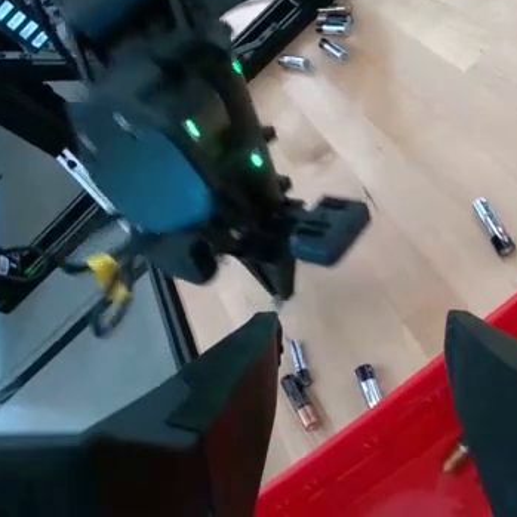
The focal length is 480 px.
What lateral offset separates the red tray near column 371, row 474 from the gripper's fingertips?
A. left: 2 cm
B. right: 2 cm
B. right: 2 cm
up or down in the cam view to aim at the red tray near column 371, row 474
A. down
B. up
A. down
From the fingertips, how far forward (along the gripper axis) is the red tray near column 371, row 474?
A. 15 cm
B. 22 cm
A. 15 cm
